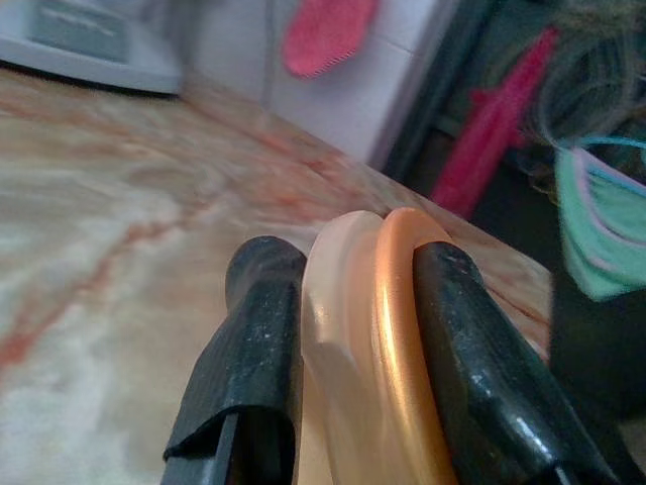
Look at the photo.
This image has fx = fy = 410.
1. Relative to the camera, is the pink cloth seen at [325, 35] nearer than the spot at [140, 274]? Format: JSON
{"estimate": false}
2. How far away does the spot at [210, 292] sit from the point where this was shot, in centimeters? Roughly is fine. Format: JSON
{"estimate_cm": 28}
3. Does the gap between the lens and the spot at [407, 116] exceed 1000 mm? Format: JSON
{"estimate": false}
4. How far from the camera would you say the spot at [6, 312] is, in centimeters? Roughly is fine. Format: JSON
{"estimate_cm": 21}
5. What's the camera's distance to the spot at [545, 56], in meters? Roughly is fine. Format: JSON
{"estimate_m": 0.61}
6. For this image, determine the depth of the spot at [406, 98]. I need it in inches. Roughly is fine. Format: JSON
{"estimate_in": 27}
